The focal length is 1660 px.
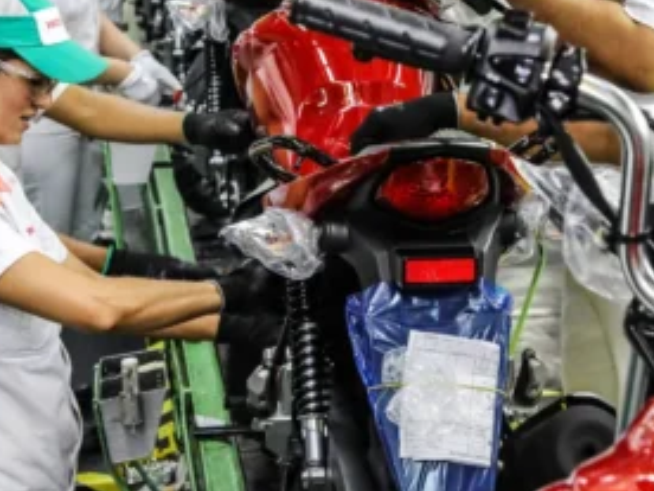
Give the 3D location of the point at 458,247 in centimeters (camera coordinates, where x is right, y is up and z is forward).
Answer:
(26, 0, 330)

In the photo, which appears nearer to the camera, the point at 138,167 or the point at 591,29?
the point at 591,29

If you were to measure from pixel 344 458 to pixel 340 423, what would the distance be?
12cm

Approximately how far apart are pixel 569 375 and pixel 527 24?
2.99 metres

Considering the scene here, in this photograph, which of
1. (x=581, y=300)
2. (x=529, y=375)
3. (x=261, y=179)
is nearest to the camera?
(x=529, y=375)

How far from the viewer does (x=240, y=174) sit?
252 inches

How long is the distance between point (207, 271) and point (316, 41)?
0.85 m

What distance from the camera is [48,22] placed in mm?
3175

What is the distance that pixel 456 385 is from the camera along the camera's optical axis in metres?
3.14

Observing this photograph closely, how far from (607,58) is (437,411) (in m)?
1.00

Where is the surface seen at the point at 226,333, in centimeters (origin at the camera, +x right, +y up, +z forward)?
(-20, -17, 332)

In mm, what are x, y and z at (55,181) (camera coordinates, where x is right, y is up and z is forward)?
(-1001, 238, 6190)

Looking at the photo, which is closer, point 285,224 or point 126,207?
point 285,224

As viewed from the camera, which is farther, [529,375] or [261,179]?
[261,179]

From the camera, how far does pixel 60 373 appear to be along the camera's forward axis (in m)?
3.33

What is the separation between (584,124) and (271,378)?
3.02 ft

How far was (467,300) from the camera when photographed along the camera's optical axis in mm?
3303

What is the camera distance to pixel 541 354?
5012 millimetres

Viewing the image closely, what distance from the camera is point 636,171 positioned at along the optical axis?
195 cm

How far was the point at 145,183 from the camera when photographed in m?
7.55

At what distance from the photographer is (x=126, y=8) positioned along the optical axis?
1386cm

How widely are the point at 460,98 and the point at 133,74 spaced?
2372 millimetres

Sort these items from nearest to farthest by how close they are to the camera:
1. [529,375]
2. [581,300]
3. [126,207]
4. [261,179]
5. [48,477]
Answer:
1. [48,477]
2. [529,375]
3. [581,300]
4. [261,179]
5. [126,207]
